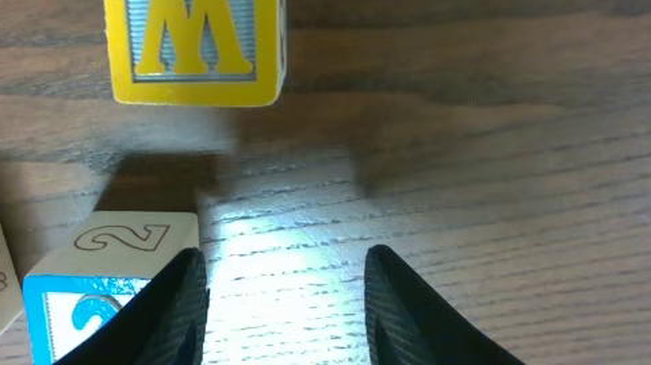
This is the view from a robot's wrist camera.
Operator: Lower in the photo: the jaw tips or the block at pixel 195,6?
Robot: the jaw tips
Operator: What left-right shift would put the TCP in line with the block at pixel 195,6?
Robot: left 0.6in
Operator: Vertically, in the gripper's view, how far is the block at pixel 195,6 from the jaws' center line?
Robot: up 2.3in
